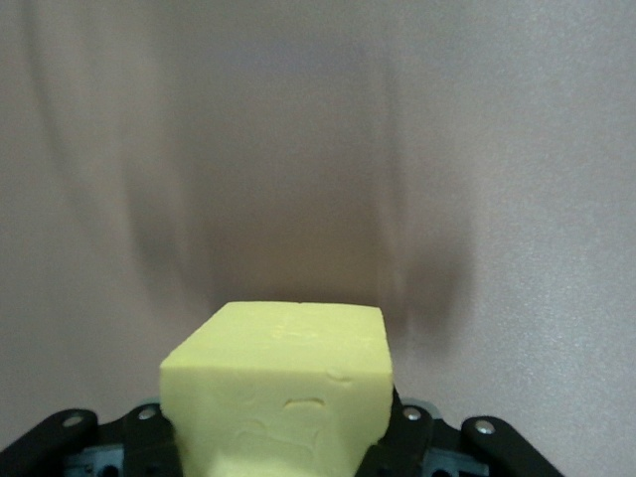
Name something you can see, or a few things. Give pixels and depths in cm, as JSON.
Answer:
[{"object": "yellow block", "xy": [284, 383], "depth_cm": 9.7}]

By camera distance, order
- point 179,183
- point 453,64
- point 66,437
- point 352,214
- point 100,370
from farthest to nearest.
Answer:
point 100,370, point 179,183, point 352,214, point 453,64, point 66,437

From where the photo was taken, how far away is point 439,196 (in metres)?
0.142

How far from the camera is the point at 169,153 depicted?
172mm

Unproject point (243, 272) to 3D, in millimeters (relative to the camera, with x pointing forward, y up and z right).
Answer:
(172, -13, -34)

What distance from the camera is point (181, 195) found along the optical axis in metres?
0.174

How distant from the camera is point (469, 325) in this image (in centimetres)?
14.8

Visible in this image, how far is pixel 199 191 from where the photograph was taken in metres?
0.171

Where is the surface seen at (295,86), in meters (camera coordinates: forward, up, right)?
(0.150, 0.061, -0.010)

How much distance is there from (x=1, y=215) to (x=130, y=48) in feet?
0.398

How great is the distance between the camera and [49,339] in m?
0.215

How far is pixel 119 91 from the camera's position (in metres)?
0.173

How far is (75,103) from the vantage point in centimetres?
18.1

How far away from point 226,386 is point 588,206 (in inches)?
5.07

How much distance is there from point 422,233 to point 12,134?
0.209 meters

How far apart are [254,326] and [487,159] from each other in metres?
0.099

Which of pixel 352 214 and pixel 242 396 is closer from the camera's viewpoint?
pixel 242 396
